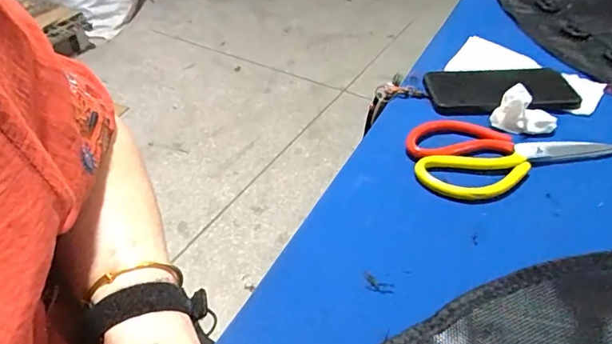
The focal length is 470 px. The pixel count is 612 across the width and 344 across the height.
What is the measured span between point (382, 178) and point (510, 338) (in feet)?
0.595

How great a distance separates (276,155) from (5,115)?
1500 mm

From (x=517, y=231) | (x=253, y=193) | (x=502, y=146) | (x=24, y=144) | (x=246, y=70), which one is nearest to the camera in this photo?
(x=24, y=144)

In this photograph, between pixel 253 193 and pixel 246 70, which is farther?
pixel 246 70

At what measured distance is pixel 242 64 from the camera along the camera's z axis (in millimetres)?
2117

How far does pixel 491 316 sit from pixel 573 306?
0.061 meters

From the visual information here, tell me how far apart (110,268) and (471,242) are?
0.286 meters

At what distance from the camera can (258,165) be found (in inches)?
65.61

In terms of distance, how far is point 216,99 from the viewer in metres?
2.023

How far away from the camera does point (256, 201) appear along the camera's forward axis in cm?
147.5

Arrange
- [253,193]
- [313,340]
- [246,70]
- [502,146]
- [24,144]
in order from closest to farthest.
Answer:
1. [24,144]
2. [313,340]
3. [502,146]
4. [253,193]
5. [246,70]

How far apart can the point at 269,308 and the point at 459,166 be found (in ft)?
0.784

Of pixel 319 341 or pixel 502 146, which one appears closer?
pixel 319 341

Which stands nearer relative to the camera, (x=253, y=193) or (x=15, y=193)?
(x=15, y=193)

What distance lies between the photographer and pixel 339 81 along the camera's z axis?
2.057m

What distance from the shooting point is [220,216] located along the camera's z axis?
1.427 metres

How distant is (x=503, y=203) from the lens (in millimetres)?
433

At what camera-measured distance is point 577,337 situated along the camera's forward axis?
32.9 cm

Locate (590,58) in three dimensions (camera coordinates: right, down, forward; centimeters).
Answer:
(38.4, -15.3, 65.0)

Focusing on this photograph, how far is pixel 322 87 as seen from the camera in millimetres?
2030

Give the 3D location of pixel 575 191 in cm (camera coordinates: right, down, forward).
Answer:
(25.1, 1.8, 44.5)

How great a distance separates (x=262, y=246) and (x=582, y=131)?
97.4cm

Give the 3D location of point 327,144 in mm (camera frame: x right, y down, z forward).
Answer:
(79, -101, 1716)
